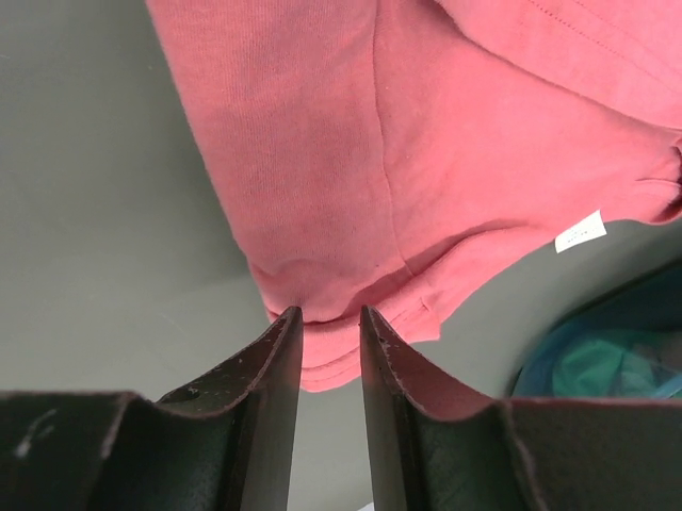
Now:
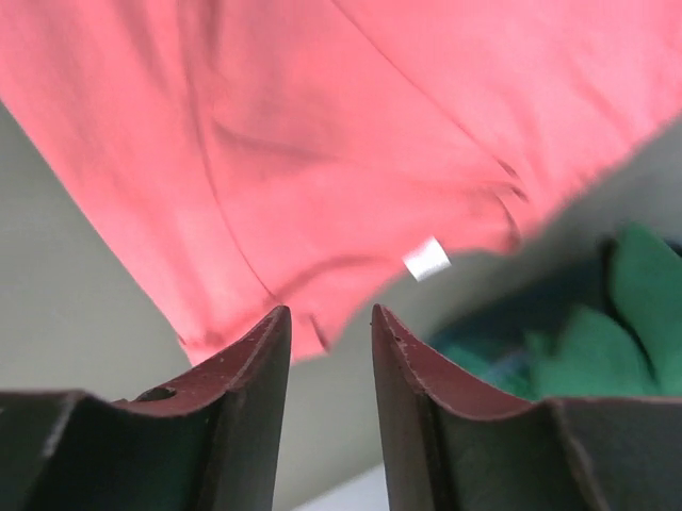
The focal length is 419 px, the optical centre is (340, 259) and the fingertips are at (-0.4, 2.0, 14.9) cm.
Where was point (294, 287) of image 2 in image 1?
[434, 257]
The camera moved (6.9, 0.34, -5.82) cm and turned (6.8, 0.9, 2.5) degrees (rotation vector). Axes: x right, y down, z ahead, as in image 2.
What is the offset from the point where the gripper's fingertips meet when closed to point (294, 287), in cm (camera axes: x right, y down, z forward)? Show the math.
Same point in image 1: (434, 257)
Lens distortion: small
With the camera's turn undone = (434, 257) rotated by (-6.8, -0.9, -2.5) degrees = (429, 303)
Disparity in x = 429 − 294 = 135 px
Pixels from centre = 429 − 340 = 89 px
Depth = (focal length × move right − pixels from centre × move ahead) ÷ disparity = (419 × 6.9 − 89 × (-5.82)) ÷ 135 = (2891.1 − (-517.98)) ÷ 135 = 3409.08 ÷ 135 = 25.3 cm
Right of the camera = (x − centre x) × depth ÷ focal length = (294 − 340) × 25.3 ÷ 419 = -2.8 cm
Down from the camera = (y − centre y) × depth ÷ focal length = (287 − 259) × 25.3 ÷ 419 = 1.7 cm
From the fingertips = (right, down, depth) − fingertips = (-2.8, 1.7, 25.3) − (-0.4, 2.0, 14.9) = (-2.4, -0.3, 10.4) cm
Between the fingers? no
